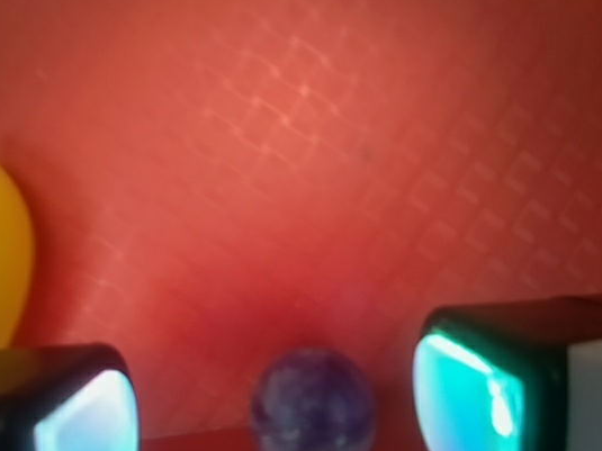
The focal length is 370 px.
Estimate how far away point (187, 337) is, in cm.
9.0
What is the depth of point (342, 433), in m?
0.066
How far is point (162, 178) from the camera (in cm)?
9.0
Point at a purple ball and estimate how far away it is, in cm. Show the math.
Location: (312, 429)
Endpoints: (251, 415), (376, 415)
Apparent span = 376 - 251 = 125 px
Actual span ≈ 2.4 cm
Distance from the camera = focal length · actual span / apparent span = 370 · 2.4 / 125 = 7.1 cm
